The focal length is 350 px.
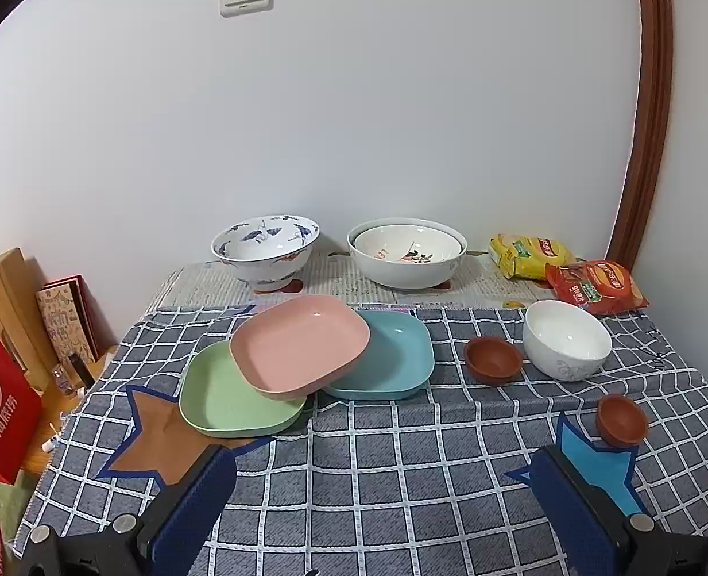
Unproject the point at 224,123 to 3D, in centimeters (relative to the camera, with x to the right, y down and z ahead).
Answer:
(-23.6, -30.5, 56.2)

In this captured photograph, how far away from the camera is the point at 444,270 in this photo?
0.510m

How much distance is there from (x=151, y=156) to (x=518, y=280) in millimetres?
732

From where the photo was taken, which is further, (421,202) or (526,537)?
(421,202)

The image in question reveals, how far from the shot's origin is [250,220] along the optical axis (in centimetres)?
63.0

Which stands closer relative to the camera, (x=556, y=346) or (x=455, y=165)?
(x=556, y=346)

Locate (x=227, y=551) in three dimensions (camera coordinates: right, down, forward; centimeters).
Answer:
(-11.2, 20.9, 21.8)

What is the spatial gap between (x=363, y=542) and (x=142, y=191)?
2.298ft

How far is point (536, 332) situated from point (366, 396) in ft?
0.810

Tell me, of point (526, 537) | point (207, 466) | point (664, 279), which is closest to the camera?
point (207, 466)

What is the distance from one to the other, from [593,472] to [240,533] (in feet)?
1.131

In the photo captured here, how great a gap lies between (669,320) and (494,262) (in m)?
0.427

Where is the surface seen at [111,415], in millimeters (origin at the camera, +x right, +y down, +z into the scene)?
(-285, 131, 318)

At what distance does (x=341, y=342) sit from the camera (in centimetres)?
38.4

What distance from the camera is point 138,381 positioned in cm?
36.7

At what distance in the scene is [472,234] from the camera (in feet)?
2.248

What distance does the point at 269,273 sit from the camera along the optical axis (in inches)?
20.53

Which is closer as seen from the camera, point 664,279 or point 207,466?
point 207,466

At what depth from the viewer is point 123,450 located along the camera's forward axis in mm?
289

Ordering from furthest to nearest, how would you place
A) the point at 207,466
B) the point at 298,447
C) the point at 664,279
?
the point at 664,279, the point at 298,447, the point at 207,466

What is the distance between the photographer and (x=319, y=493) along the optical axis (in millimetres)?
270

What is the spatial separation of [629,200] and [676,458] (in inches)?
23.46

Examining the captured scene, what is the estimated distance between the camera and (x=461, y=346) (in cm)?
43.7
